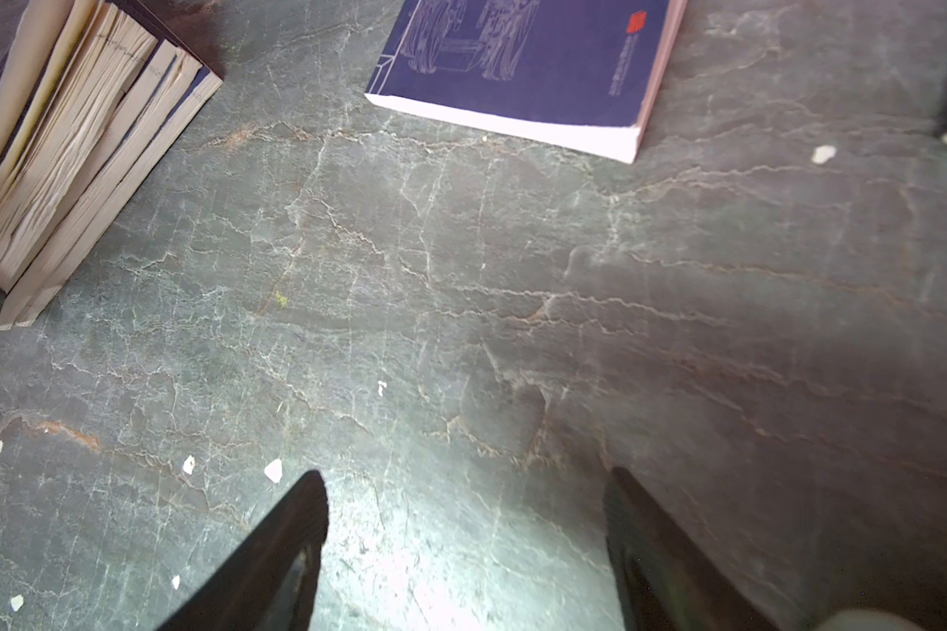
remaining fingertip advance to the dark blue book @ (530, 43): 5.2 inches.
sideways offset of the dark blue book @ (530, 43) from fingertips: Right: 1.1 inches.
Wrist-cam up/down from the gripper axis toward the dark blue book @ (530, 43): Up.
